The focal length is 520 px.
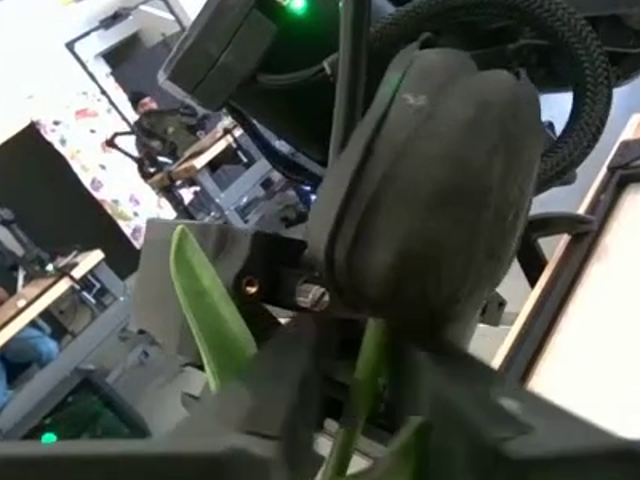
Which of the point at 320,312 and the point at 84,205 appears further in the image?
the point at 84,205

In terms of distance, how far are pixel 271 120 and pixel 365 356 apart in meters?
0.082

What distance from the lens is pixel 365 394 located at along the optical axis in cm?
10.0

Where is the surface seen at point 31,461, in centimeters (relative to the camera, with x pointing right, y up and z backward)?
(-2.0, -1.5, -3.5)

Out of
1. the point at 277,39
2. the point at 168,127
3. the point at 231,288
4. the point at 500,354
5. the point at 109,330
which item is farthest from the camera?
the point at 168,127

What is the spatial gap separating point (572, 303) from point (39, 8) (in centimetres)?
413.3

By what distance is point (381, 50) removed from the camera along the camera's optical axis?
0.147 m

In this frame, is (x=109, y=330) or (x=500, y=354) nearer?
(x=500, y=354)

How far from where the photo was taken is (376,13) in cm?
15.9

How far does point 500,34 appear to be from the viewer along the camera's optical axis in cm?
15.3

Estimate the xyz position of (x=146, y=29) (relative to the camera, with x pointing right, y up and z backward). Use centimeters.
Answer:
(-127.7, 154.4, -376.8)

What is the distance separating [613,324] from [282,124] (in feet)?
1.503

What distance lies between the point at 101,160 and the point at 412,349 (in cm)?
405.6

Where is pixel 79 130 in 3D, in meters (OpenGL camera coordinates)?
(-1.746, 0.793, -3.692)

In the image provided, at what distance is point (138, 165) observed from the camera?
11.903 ft

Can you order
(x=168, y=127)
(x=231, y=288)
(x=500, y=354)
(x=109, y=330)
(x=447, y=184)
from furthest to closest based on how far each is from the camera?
(x=168, y=127), (x=109, y=330), (x=500, y=354), (x=231, y=288), (x=447, y=184)

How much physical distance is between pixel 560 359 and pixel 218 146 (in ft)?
9.751

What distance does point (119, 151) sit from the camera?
3.798 metres

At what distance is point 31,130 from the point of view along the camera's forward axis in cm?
356.3

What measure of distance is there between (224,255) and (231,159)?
3.473 m

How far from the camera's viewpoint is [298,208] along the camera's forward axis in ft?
12.367

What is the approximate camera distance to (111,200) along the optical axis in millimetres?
3774

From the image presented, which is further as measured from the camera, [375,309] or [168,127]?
[168,127]
